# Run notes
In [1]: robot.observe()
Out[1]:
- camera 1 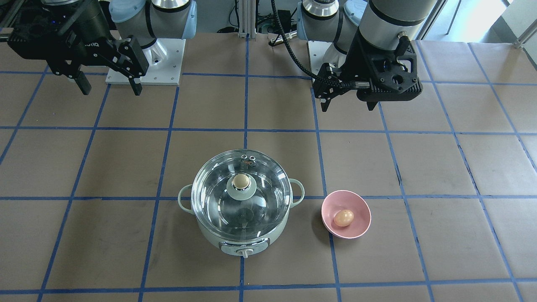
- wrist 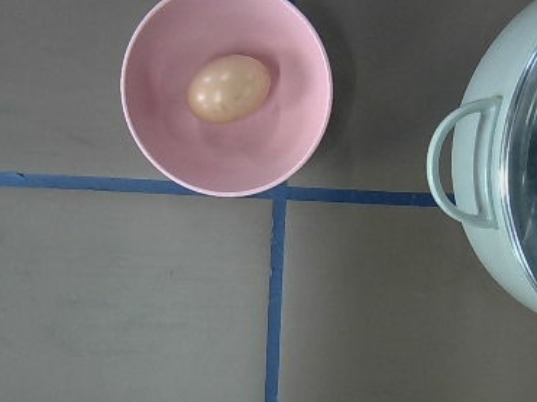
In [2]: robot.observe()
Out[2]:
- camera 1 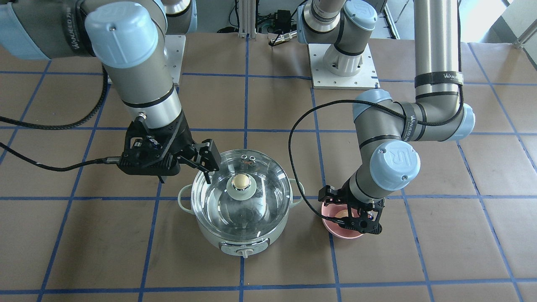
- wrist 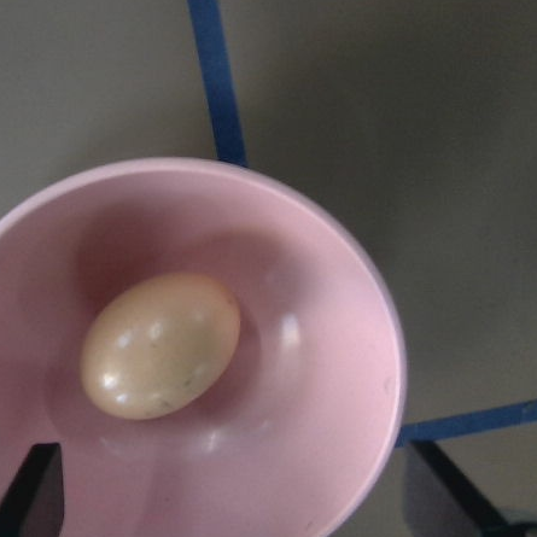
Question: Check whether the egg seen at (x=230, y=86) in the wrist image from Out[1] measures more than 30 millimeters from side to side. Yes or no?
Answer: Yes.

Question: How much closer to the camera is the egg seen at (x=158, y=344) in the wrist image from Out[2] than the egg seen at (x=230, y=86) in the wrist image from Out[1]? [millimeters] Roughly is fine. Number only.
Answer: 266

